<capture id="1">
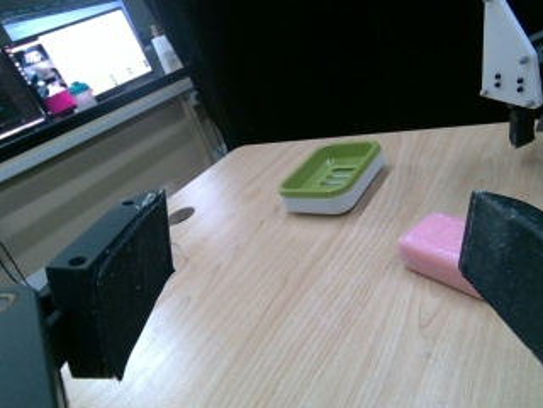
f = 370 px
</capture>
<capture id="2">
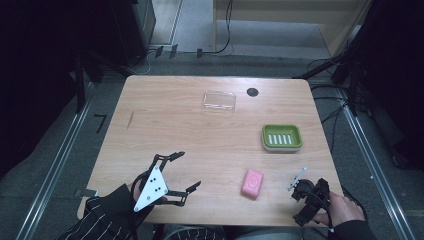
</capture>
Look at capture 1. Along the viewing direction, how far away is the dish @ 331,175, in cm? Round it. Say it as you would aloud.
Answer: Fifty centimetres
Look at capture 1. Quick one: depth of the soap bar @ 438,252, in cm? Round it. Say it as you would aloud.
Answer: Twenty-eight centimetres
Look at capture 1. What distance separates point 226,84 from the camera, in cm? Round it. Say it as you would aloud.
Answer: One hundred five centimetres
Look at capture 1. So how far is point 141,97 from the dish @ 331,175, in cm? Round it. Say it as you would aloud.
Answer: One hundred twenty-one centimetres
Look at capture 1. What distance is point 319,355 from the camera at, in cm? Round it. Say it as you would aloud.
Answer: Twenty-seven centimetres
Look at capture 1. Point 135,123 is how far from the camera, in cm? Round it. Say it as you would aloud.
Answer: One hundred fifty-six centimetres
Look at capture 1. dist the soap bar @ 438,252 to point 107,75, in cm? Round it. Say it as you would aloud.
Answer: One hundred sixty centimetres
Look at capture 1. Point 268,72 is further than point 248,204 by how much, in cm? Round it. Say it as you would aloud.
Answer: Forty-seven centimetres
